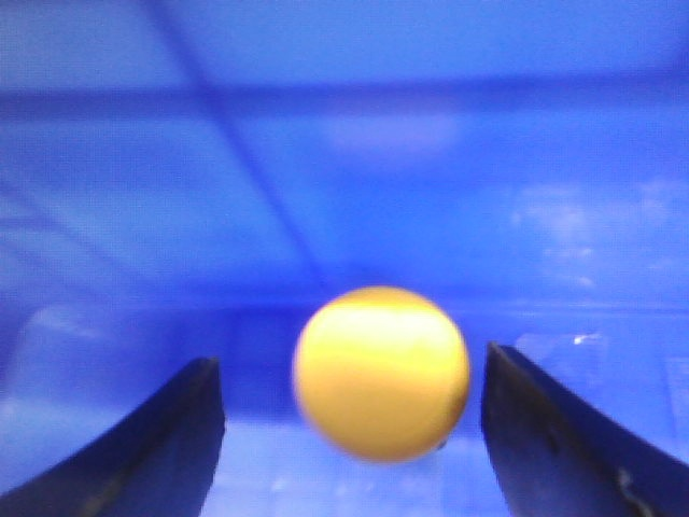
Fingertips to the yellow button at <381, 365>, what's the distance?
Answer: 0.8 cm
